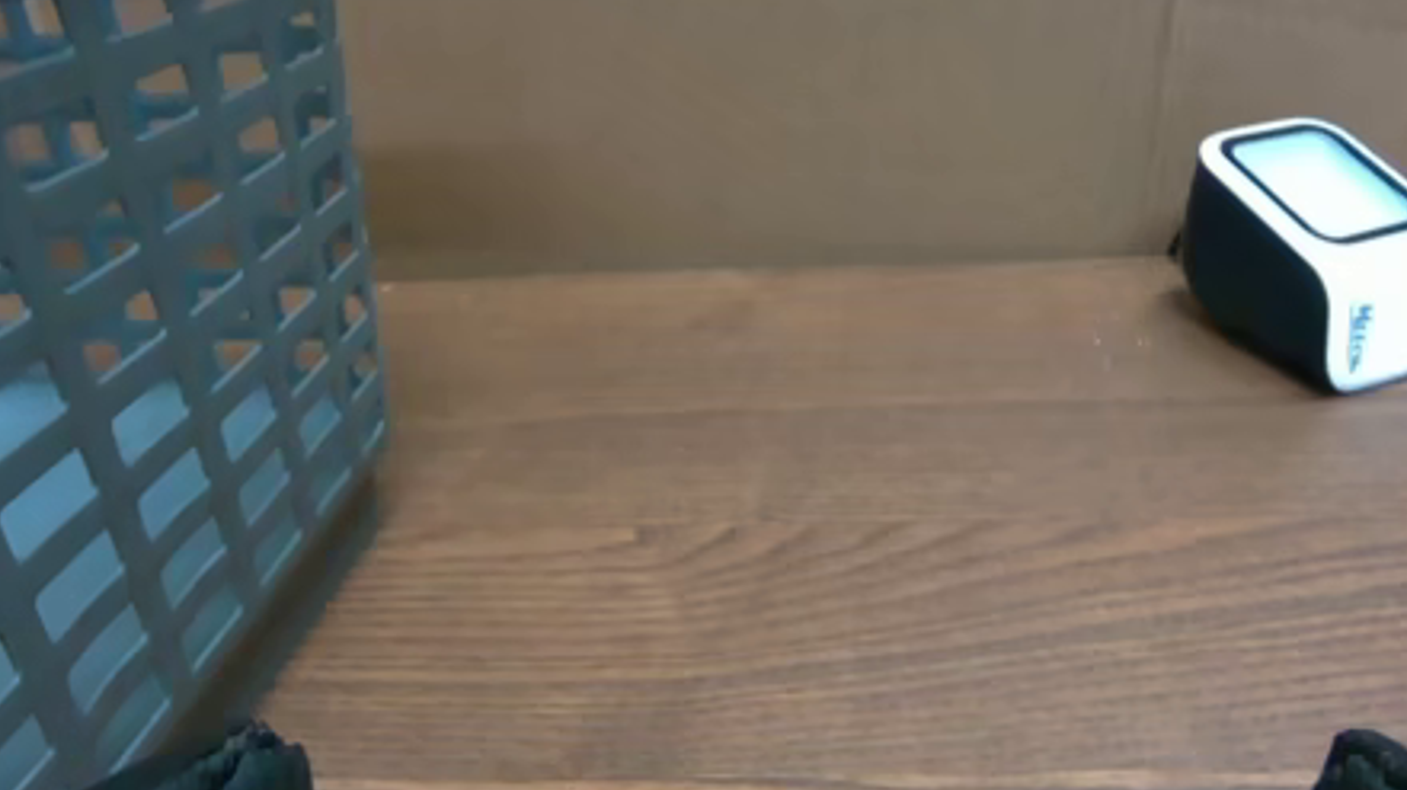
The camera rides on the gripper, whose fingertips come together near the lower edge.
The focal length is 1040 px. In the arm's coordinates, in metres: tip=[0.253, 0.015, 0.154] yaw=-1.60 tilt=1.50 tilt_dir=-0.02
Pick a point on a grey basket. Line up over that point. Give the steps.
Grey basket: at (71, 379)
Spot straight below the gripper: below the picture
Error right in the picture ≈ -0.160 m
Error up in the picture ≈ 0.134 m
Picture right, in the arm's axes = (cos(yaw), sin(yaw)) = (cos(-1.60), sin(-1.60)) = (-0.029, -1.000)
Picture up, in the arm's axes = (-sin(yaw), cos(yaw)) = (1.000, -0.029)
Move = error right × picture right + error up × picture up = -0.160 × (-0.029, -1.000) + 0.134 × (1.000, -0.029) = (0.139, 0.156) m
Target = tip + move = (0.253, 0.015) + (0.139, 0.156) = (0.392, 0.171) m
Distance to move = √(0.139² + 0.156²) = 0.209 m
Already lined up (within 0.02 m)? 0.209 ≥ 0.02, so no
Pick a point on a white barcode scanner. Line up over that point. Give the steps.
White barcode scanner: at (1322, 251)
Spot straight below the gripper: below the picture
Error right in the picture ≈ 0.226 m
Error up in the picture ≈ 0.360 m
Picture right, in the arm's axes = (cos(yaw), sin(yaw)) = (cos(-1.60), sin(-1.60)) = (-0.029, -1.000)
Picture up, in the arm's axes = (-sin(yaw), cos(yaw)) = (1.000, -0.029)
Move = error right × picture right + error up × picture up = 0.226 × (-0.029, -1.000) + 0.360 × (1.000, -0.029) = (0.353, -0.236) m
Target = tip + move = (0.253, 0.015) + (0.353, -0.236) = (0.606, -0.221) m
Distance to move = √(0.353² + (-0.236)²) = 0.425 m
Already lined up (within 0.02 m)? 0.425 ≥ 0.02, so no
